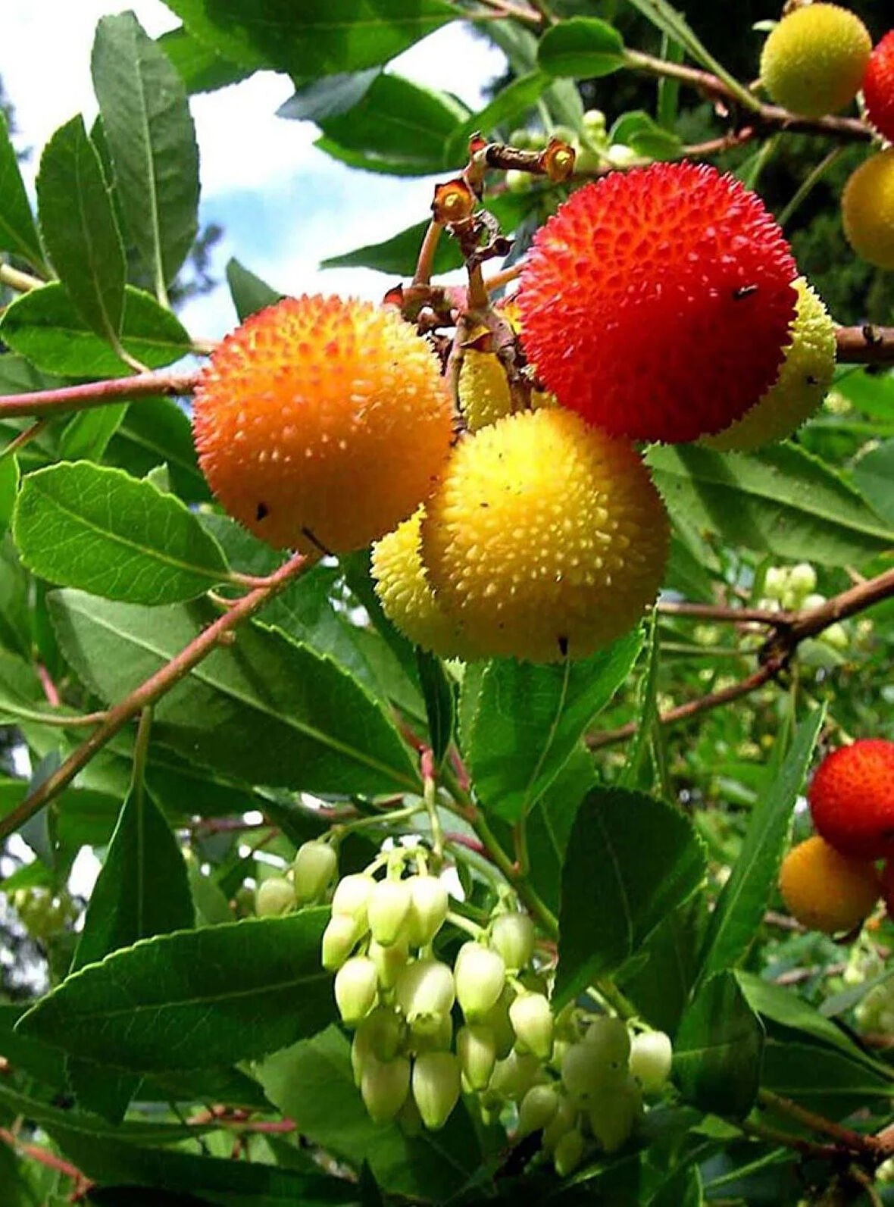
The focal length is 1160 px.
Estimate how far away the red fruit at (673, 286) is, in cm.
8.7
